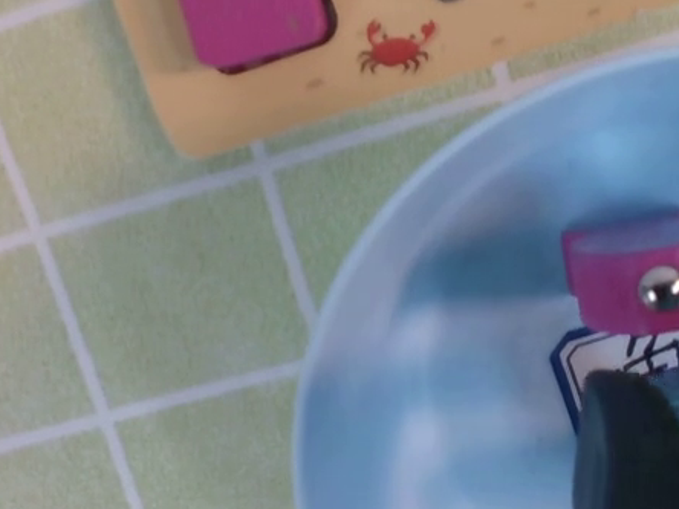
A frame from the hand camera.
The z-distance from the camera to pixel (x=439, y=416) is 168 mm.
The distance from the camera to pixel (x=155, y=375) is 176 mm.
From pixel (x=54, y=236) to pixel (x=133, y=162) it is 21 mm.
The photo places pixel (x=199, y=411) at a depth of 175 mm.
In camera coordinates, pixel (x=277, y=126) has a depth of 164 mm.
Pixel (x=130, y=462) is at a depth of 179 mm.
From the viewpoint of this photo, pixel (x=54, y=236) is 176 mm away.
